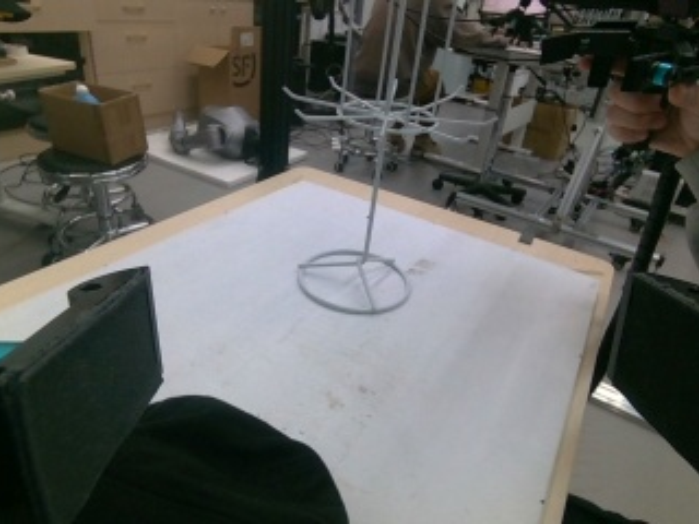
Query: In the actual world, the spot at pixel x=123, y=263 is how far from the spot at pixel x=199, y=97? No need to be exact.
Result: around 277 centimetres
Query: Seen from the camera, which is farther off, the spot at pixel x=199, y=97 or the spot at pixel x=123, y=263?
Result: the spot at pixel x=199, y=97
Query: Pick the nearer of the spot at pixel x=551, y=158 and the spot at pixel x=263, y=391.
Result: the spot at pixel x=263, y=391
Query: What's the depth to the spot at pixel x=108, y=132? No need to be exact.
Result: around 129 centimetres
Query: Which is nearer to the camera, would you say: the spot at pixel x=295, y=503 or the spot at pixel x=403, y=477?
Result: the spot at pixel x=295, y=503
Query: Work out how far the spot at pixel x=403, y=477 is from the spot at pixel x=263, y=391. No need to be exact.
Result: around 13 centimetres
